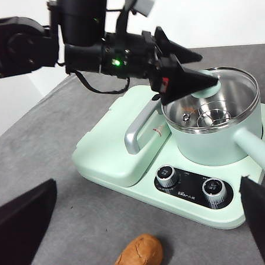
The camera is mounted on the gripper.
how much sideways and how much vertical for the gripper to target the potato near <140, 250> 0.4 in to the left and 9.5 in down to line up with the potato near <140, 250>.
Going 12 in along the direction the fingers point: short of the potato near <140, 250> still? no
